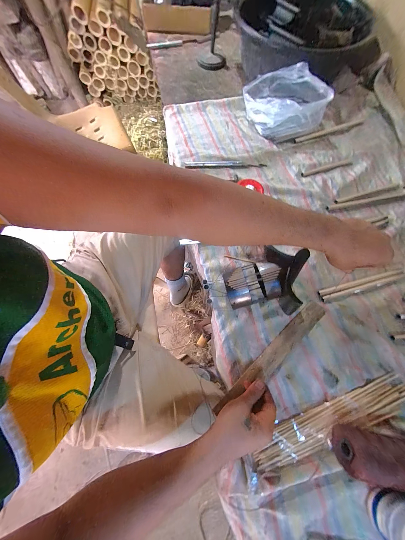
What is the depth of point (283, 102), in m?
0.488
